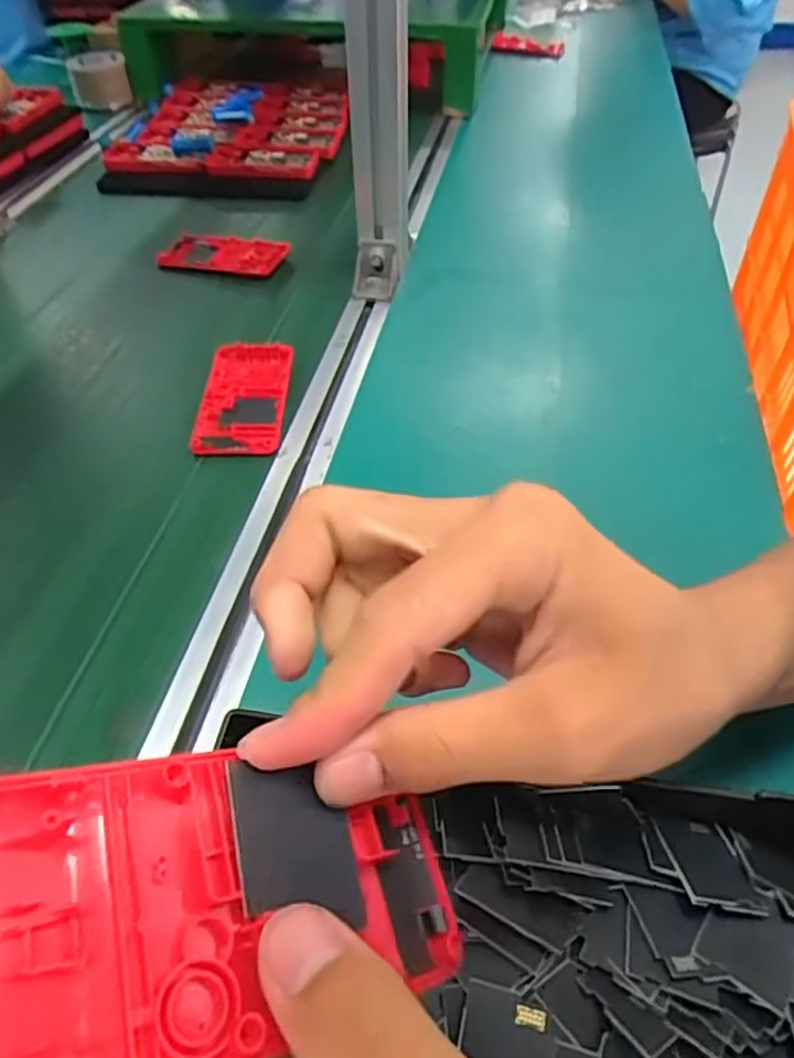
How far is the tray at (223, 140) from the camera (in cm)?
86.8
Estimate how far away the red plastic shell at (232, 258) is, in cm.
65.8
